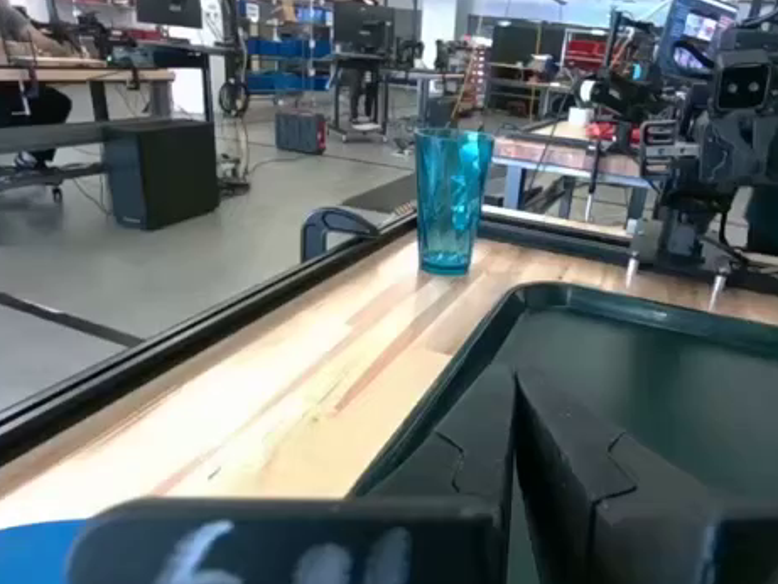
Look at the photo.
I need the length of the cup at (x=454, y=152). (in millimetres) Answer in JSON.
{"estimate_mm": 165}
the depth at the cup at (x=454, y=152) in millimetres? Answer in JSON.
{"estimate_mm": 581}
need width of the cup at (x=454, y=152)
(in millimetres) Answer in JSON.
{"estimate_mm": 72}
